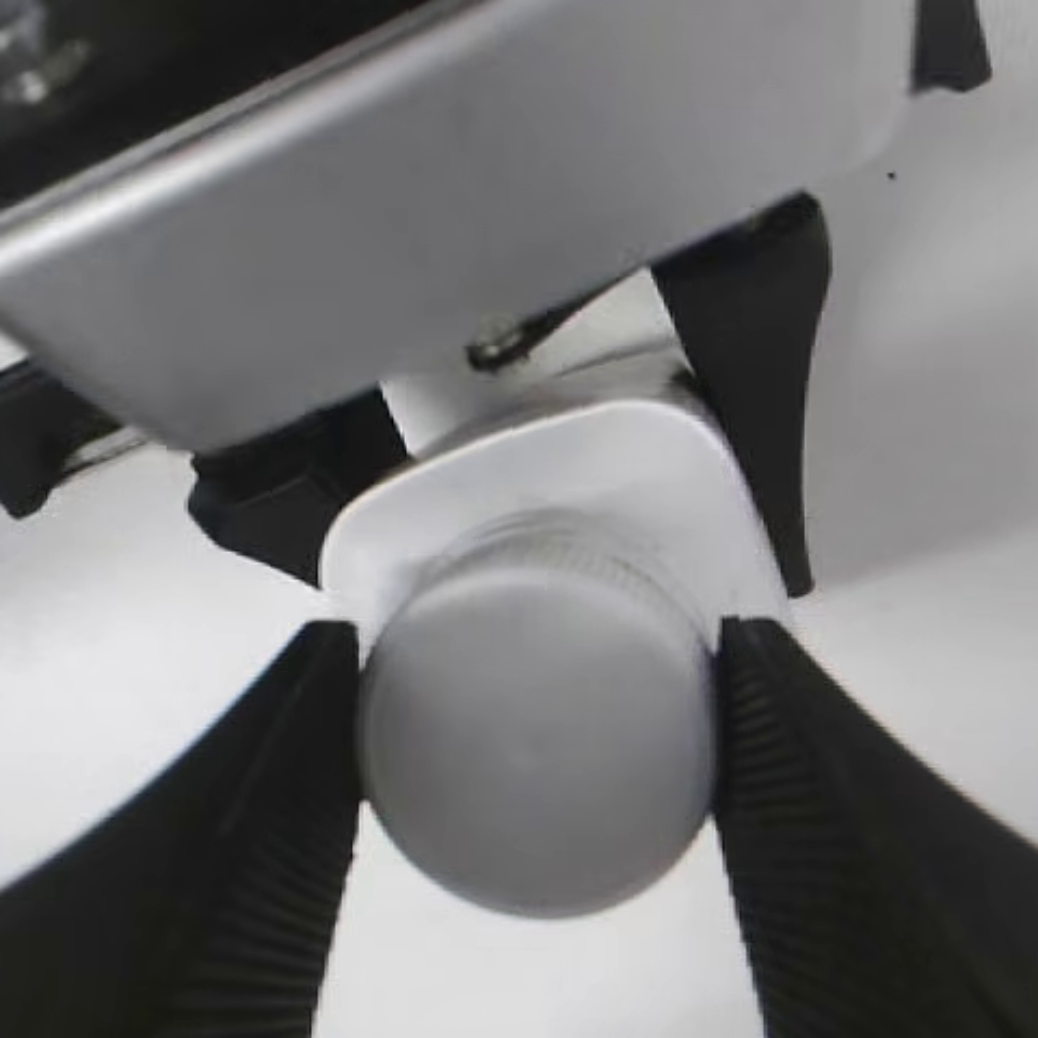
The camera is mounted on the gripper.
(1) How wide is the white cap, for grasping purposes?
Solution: around 34 mm
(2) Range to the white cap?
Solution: around 100 mm
